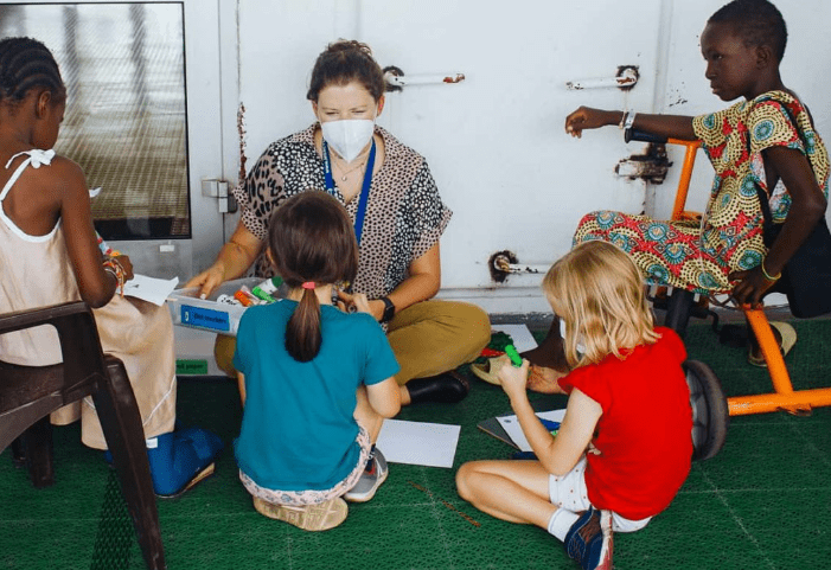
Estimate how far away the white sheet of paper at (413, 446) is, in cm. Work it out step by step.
Edge pixels: (376, 440), (456, 448)
Actual span: about 22.7 cm
Span in the image = sqrt((456 - 376)^2 + (448 - 440)^2) = 80 px
Focal length: about 870 px
Distance = focal length * actual span / span in the image = 870 * 22.7 / 80 = 246.9 cm
